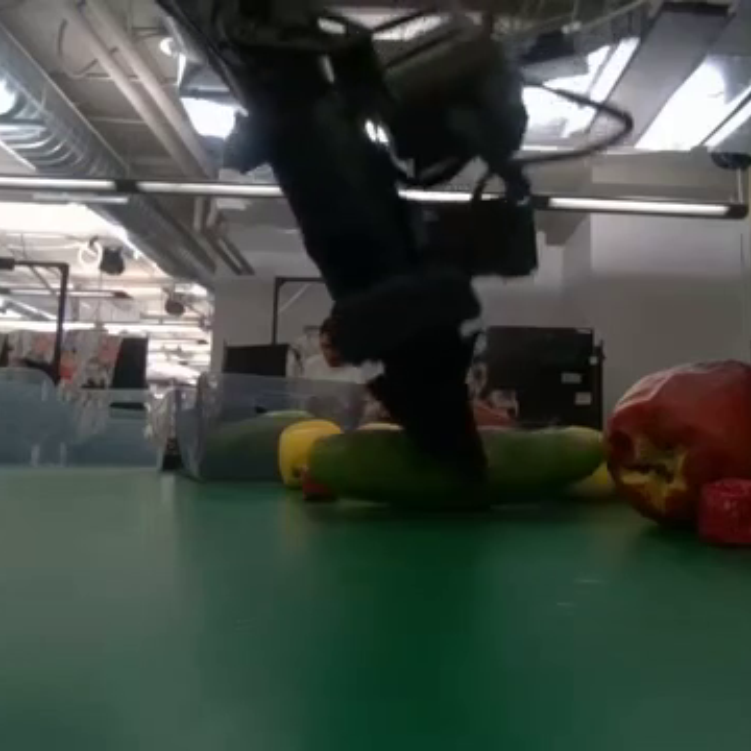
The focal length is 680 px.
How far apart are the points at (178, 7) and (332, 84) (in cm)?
8.8
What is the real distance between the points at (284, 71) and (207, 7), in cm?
5.1
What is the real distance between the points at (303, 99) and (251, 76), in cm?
3.3
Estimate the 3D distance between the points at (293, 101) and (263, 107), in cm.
1.7
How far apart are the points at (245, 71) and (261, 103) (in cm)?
2.3
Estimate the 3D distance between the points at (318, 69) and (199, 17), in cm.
6.4
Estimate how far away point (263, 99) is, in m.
0.358
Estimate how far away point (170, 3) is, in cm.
36.6
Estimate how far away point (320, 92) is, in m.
0.373
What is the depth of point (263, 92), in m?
0.352
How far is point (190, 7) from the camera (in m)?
0.351
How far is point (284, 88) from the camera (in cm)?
35.0
